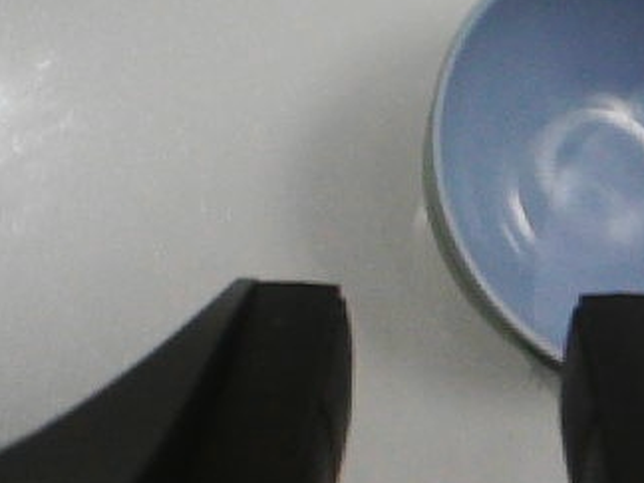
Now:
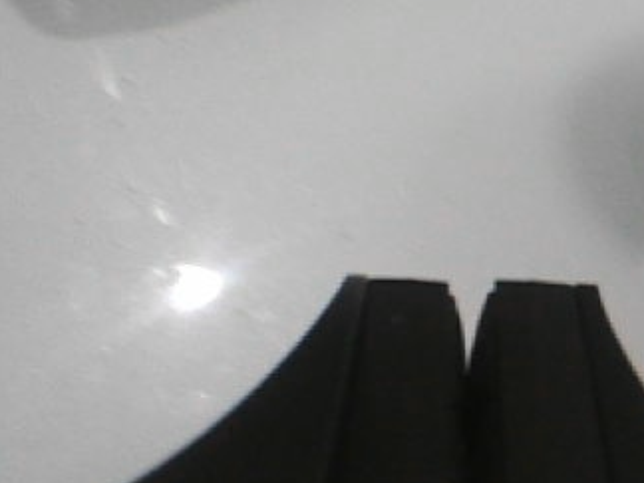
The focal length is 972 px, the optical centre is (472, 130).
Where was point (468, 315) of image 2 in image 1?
out of view
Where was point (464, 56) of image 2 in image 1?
[142, 135]
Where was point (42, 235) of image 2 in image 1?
out of view
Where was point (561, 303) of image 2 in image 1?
on the gripper
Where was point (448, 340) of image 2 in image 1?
on the gripper
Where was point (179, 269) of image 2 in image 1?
out of view
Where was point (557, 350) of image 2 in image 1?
on the gripper
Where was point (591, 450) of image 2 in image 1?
on the gripper
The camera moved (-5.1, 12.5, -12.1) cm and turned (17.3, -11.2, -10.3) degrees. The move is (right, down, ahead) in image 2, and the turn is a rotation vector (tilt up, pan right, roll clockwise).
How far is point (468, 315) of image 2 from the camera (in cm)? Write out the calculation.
Match in image 1: out of view, so can't triangulate
Estimated depth ≈ 38.6 cm
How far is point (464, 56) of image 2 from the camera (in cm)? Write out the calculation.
Match in image 1: (142, 135)
Lens distortion: small
Without the rotation = (142, 135) rotated by (-17.3, 11.2, 10.3) degrees = (313, 387)
Shift in y = 387 - 56 = 331 px
Pixels from centre = 387 - 130 = 257 px
Depth = (focal length · move down - pixels from centre · move ahead) / shift = (972 · 12.5 - 257 · (-12.1)) / 331 = (12150 - (-3109.7)) / 331 = 15259.7 / 331 = 46.1 cm
